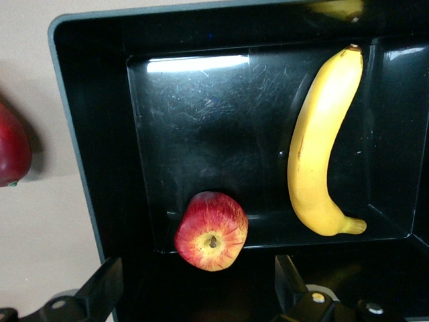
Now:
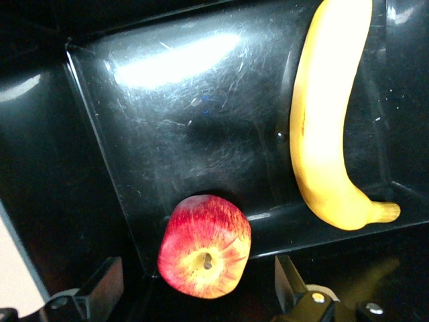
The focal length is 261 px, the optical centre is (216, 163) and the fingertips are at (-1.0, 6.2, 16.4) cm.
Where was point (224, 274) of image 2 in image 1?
[224, 253]
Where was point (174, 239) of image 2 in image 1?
[191, 221]
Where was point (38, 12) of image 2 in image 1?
[111, 35]
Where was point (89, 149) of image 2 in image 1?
[132, 142]
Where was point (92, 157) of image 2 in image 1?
[133, 149]
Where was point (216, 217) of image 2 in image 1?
[224, 209]
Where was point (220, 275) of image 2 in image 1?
[221, 253]
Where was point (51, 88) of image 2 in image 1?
[113, 92]
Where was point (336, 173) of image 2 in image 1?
[319, 190]
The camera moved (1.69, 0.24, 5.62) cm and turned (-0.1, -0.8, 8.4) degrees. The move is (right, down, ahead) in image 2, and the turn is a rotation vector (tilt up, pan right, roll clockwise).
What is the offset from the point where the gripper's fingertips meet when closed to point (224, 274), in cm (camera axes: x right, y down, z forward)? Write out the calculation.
Match in image 1: (224, 253)
Lens distortion: small
Corrected for the turn = (224, 253) rotated by (0.1, 0.8, -8.4) degrees = (241, 250)
Parallax in y = 250 - 274 = -24 px
Pixels from centre = 250 - 163 = 87 px
Depth = (focal length * move down - pixels from centre * move ahead) / parallax = (261 * 0.24 - 87 * 5.62) / (-24) = (62.64 - 488.94) / (-24) = -426.3 / (-24) = 17.8 cm
Right of the camera = (x - centre x) * depth / focal length = (224 - 216) * 17.8 / 261 = 0.5 cm
Down from the camera = (y - centre y) * depth / focal length = (274 - 163) * 17.8 / 261 = 7.6 cm
Offset = (right, down, depth) - fingertips = (0.5, 7.6, 17.8) - (-1.0, 6.2, 16.4) = (1.5, 1.4, 1.4) cm
Between the fingers? maybe
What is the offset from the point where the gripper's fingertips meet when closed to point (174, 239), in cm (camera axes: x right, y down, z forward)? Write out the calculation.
Match in image 1: (191, 221)
Lens distortion: small
Corrected for the turn = (191, 221) rotated by (0.1, 0.8, -8.4) degrees = (203, 223)
Parallax in x = 203 - 174 = 29 px
Pixels from centre = 203 - 216 = -13 px
Depth = (focal length * move right - pixels from centre * move ahead) / parallax = (261 * 1.69 - (-13) * 5.62) / 29 = (441.09 - (-73.06)) / 29 = 514.15 / 29 = 17.7 cm
Right of the camera = (x - centre x) * depth / focal length = (174 - 216) * 17.7 / 261 = -2.8 cm
Down from the camera = (y - centre y) * depth / focal length = (239 - 163) * 17.7 / 261 = 5.2 cm
Offset = (right, down, depth) - fingertips = (-2.8, 5.2, 17.7) - (-1.0, 6.2, 16.4) = (-1.8, -1.0, 1.3) cm
Between the fingers? maybe
